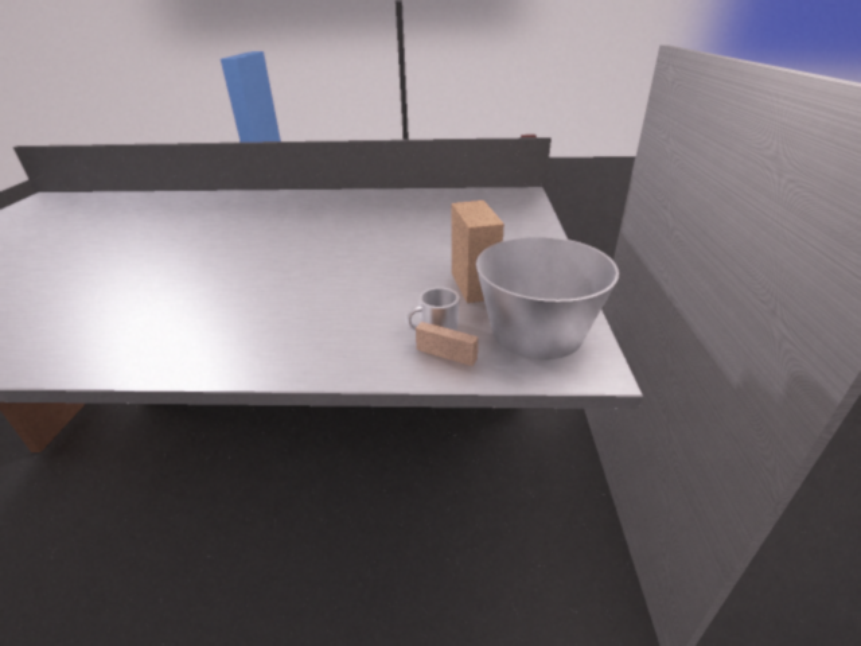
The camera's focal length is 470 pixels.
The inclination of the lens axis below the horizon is 34°.
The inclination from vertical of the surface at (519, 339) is 14°.
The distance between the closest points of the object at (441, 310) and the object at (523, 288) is 1.7 inches.
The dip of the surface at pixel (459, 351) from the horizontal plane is 90°.
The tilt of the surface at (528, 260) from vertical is 14°.
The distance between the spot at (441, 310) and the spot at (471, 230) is 6.2 inches.
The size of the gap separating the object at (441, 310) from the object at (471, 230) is 2.5 inches.
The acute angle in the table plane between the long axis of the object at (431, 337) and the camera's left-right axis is 27°.
